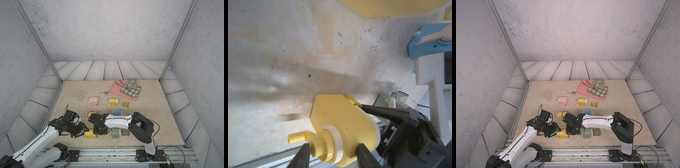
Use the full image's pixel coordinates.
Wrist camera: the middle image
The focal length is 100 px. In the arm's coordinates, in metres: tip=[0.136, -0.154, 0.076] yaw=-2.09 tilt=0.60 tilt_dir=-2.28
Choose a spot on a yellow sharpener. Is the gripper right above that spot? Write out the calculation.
Yellow sharpener: at (338, 116)
Spot straight below the gripper: (329, 143)
Gap right in the image ~ 0.021 m
Gap up in the image ~ 0.012 m
Image right, in the arm's axes = (cos(yaw), sin(yaw)) = (cos(-2.09), sin(-2.09)) = (-0.496, -0.868)
Image up, in the arm's axes = (-sin(yaw), cos(yaw)) = (0.868, -0.496)
Move = gap right * image right + gap up * image up = 0.021 * (-0.496, -0.868) + 0.012 * (0.868, -0.496) = (0.000, -0.024) m
Target = tip + move = (0.136, -0.154) + (0.000, -0.024) = (0.136, -0.178) m
Distance to move = sqrt(0.000**2 + (-0.024)**2) = 0.024 m
Lined up (within 0.02 m)? 0.024 >= 0.02, so no
